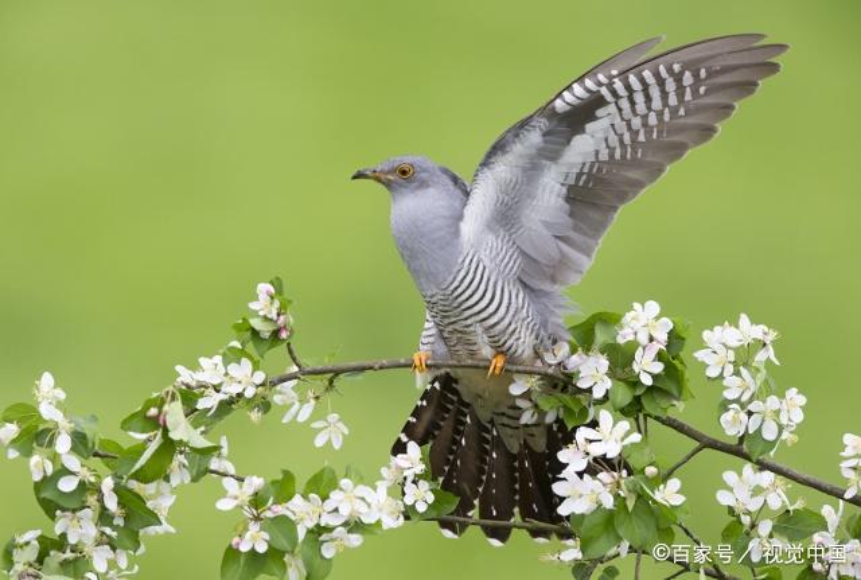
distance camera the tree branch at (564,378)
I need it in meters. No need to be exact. About 1.2 m
